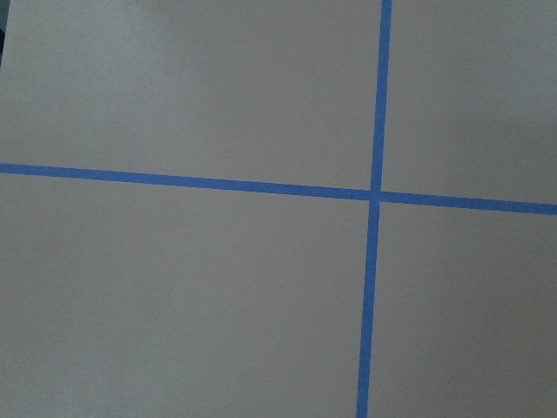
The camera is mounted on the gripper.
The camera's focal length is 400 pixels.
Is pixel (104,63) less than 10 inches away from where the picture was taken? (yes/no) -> No.
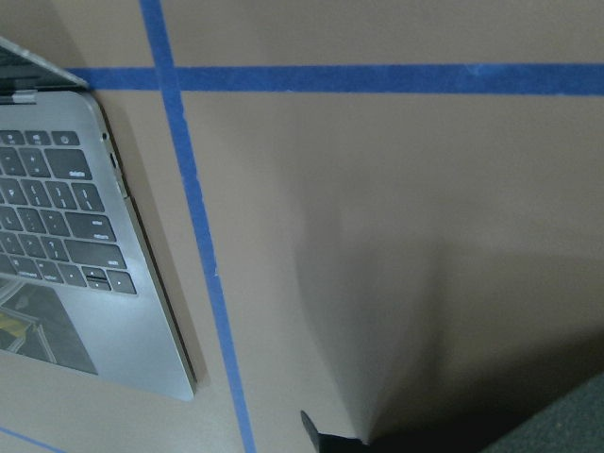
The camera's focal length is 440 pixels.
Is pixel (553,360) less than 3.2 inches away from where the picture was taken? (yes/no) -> No.
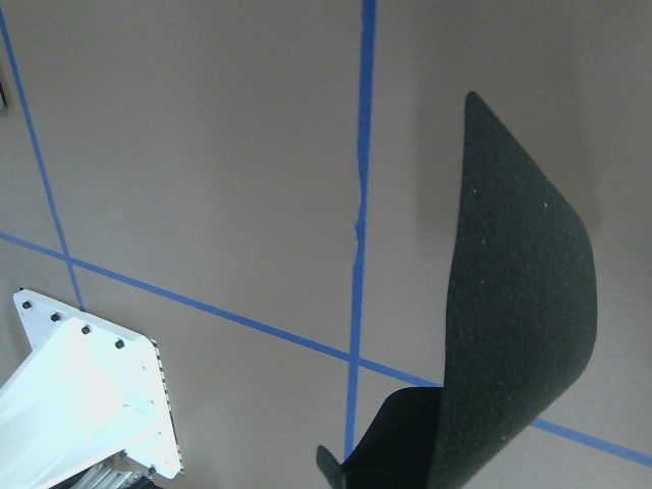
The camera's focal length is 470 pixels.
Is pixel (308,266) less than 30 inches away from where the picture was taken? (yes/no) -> Yes.
